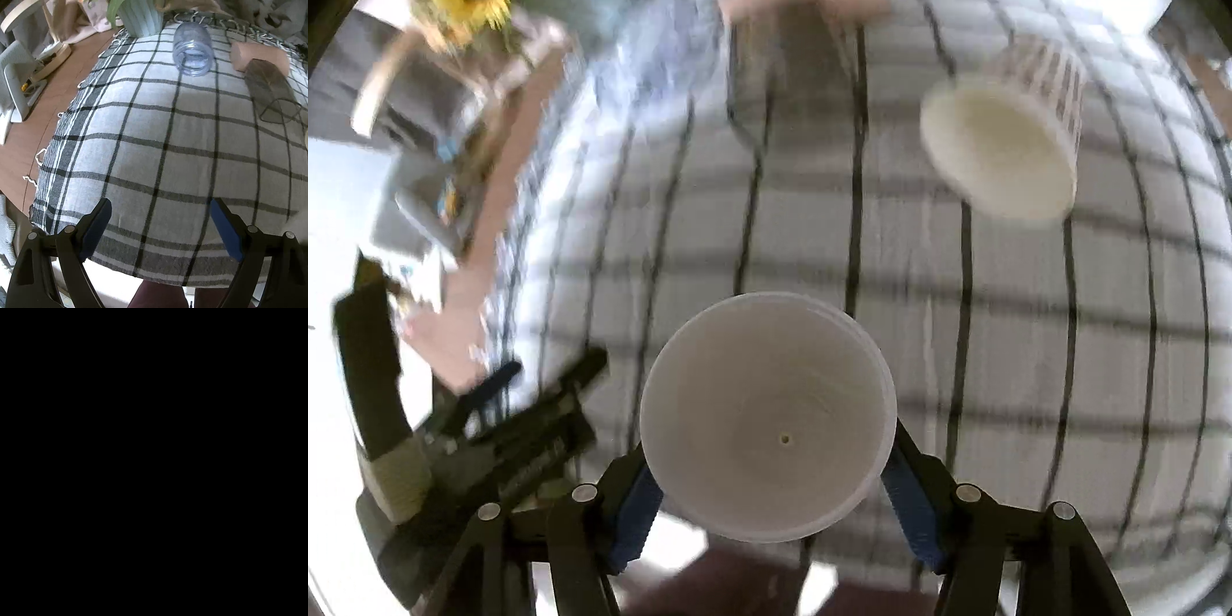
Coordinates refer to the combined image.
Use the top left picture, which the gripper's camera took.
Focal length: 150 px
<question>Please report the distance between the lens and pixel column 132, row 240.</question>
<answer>About 5.4 inches from the camera.</answer>
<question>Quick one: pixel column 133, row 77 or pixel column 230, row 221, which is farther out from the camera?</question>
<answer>Looks like pixel column 133, row 77.</answer>
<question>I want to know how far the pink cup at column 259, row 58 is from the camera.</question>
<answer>Approximately 6.1 inches.</answer>
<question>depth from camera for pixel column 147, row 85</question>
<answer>Close to 8.4 inches.</answer>
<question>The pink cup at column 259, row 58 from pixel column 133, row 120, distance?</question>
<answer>9.3 inches</answer>
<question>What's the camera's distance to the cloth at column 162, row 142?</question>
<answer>Approximately 6.9 inches.</answer>
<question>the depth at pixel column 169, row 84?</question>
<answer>Maybe 8.2 inches.</answer>
